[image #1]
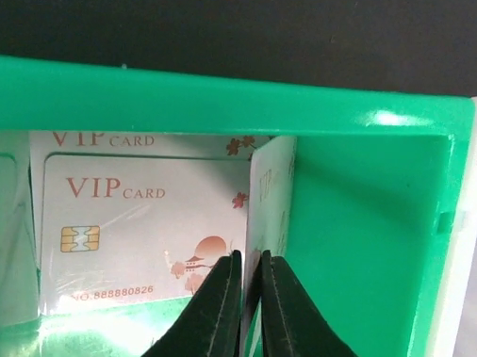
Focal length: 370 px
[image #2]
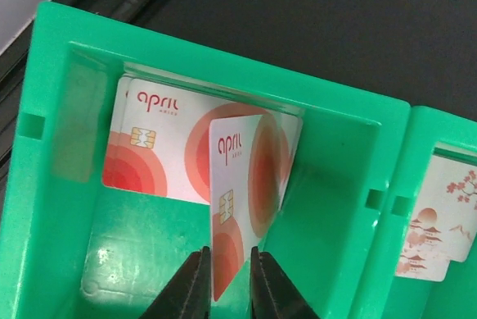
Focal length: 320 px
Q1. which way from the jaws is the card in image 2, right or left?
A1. right

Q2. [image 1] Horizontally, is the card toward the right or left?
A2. left

